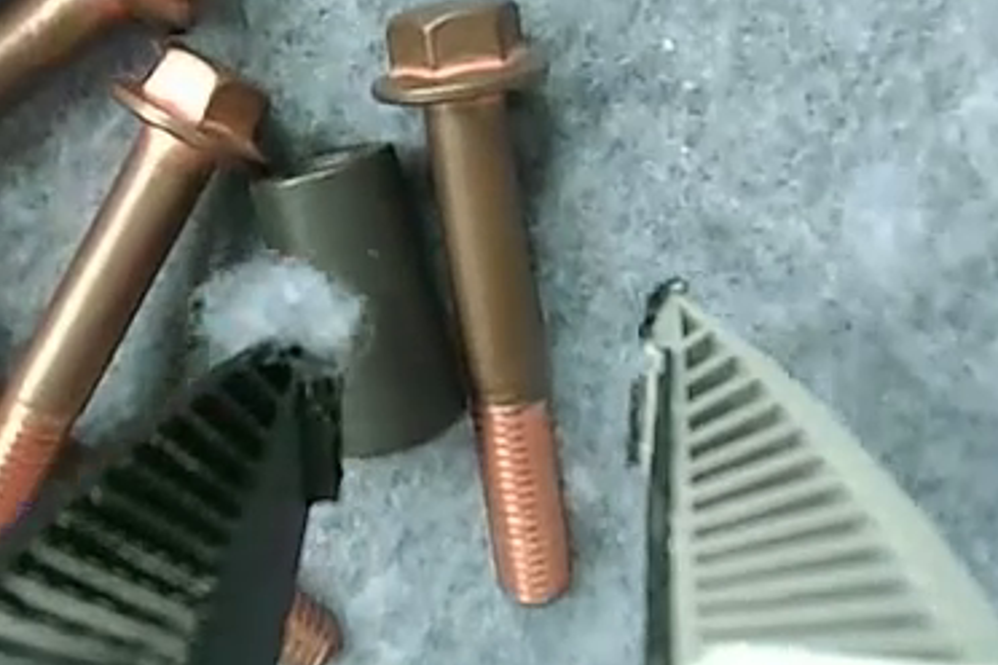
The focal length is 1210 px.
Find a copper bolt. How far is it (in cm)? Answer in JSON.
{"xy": [470, 191], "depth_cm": 13.8}
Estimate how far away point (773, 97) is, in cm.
14.3
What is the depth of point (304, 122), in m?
0.15
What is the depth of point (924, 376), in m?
0.15
